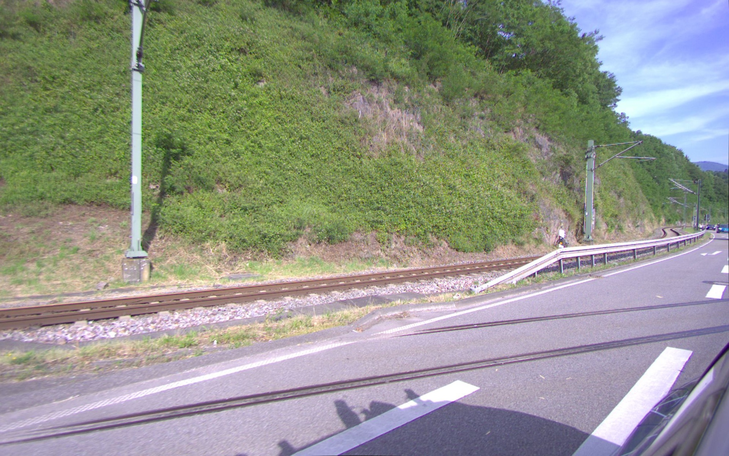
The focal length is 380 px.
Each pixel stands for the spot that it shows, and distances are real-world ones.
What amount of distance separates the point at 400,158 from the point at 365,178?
286 cm

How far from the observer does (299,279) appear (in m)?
11.2

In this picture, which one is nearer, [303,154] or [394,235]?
[394,235]

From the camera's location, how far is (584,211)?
2932 cm

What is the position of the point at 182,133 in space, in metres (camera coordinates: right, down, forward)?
(-7.08, -3.47, 15.10)

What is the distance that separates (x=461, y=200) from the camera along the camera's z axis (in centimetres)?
2062

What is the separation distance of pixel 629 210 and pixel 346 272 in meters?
47.1

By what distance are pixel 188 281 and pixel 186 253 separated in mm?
1267

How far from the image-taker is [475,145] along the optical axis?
2638cm

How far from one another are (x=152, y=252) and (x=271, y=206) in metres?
4.74

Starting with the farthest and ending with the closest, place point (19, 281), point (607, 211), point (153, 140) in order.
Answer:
point (607, 211) → point (153, 140) → point (19, 281)

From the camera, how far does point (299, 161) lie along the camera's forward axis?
18.0 meters

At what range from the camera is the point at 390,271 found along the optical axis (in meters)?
12.4

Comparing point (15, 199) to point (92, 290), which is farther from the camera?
point (15, 199)

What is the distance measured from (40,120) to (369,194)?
1321cm

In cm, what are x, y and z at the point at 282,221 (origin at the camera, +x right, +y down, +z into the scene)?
(-287, -9, 1403)

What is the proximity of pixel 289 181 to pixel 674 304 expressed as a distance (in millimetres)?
13466

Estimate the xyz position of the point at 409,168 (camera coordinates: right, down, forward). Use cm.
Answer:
(268, -282, 2022)

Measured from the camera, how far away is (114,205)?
12729mm

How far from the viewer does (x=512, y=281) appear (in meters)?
9.56

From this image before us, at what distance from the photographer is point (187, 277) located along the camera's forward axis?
35.4ft

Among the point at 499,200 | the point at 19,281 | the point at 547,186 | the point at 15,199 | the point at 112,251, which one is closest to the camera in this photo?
the point at 19,281

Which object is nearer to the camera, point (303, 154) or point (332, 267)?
point (332, 267)
